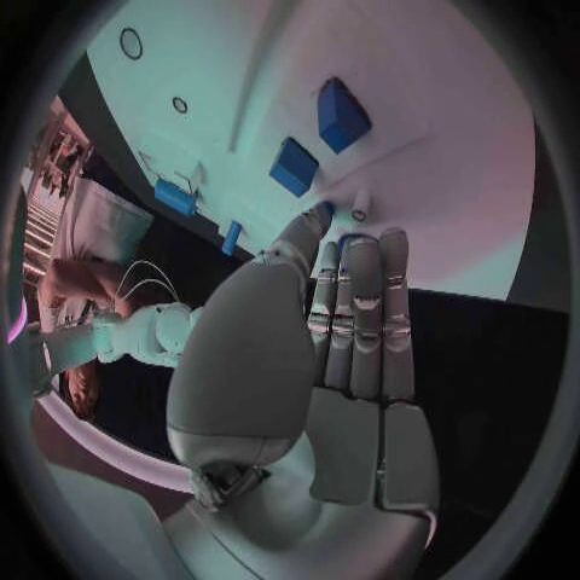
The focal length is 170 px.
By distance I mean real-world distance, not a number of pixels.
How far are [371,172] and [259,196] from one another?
0.11 meters

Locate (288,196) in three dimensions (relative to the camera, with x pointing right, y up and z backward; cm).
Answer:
(-0.3, 6.2, -12.7)

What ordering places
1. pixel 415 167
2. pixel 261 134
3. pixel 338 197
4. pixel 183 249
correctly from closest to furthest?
pixel 415 167 < pixel 261 134 < pixel 338 197 < pixel 183 249

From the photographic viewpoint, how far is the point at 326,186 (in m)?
0.10

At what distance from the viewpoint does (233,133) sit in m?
0.08

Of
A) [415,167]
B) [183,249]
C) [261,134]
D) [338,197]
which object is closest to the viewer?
[415,167]

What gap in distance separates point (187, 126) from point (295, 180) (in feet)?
0.31

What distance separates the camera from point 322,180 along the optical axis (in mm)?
94

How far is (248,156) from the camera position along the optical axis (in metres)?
0.10

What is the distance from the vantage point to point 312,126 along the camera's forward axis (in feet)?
0.21

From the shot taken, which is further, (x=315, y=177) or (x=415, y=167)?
(x=315, y=177)

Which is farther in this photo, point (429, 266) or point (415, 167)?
point (429, 266)

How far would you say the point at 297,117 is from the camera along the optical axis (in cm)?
6.2

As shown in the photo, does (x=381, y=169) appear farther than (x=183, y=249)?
No

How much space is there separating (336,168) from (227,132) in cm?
7.2

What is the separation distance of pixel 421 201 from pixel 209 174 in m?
0.18

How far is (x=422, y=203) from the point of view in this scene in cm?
7.3

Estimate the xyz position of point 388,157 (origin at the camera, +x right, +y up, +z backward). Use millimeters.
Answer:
(46, 50, -60)

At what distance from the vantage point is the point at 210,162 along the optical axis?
0.401 feet

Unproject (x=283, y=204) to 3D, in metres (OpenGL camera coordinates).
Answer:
(-0.008, 0.062, -0.142)

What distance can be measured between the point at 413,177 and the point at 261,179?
0.11 m

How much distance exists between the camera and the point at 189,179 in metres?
0.13
